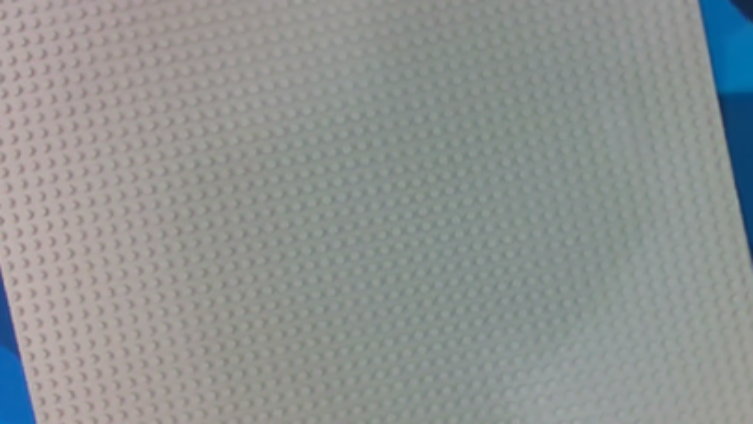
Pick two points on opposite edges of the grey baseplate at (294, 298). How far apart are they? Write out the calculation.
Real size ~ 38.3 cm
Edge pixels: (23, 355), (737, 206)
Apparent size = sqrt((737 - 23)**2 + (355 - 206)**2) = 729 px
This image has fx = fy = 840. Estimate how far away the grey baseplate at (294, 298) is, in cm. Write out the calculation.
Distance = focal length * real size / apparent size = 840 * 38.3 / 729 = 44.1 cm
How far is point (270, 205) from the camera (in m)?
0.442
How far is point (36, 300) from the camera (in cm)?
44.0
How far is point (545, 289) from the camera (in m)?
0.446
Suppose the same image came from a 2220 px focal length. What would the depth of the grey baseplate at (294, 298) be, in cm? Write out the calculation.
Distance = focal length * real size / apparent size = 2220 * 38.3 / 729 = 116.6 cm
